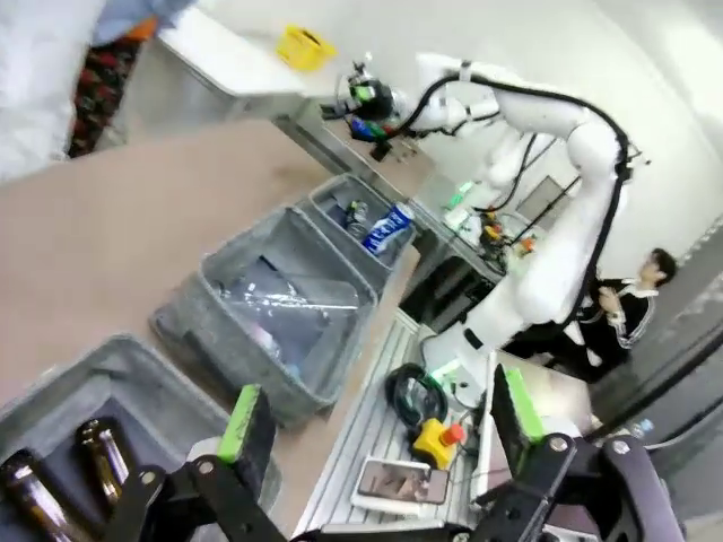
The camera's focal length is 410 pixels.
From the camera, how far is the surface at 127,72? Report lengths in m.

0.996 meters

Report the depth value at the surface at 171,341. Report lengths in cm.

44.2 centimeters

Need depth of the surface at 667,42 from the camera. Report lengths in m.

1.854 meters

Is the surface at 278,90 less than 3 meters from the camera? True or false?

true

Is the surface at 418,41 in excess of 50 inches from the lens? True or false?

true

